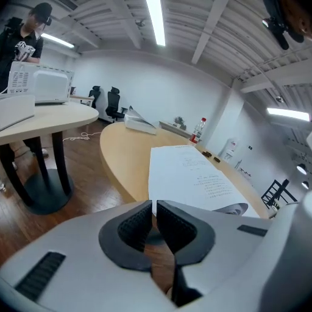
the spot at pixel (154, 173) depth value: 0.20 m.
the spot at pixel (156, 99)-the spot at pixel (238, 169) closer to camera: The spot at pixel (156, 99).
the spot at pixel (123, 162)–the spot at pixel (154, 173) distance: 0.07 m.
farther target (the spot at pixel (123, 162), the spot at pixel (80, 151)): The spot at pixel (80, 151).
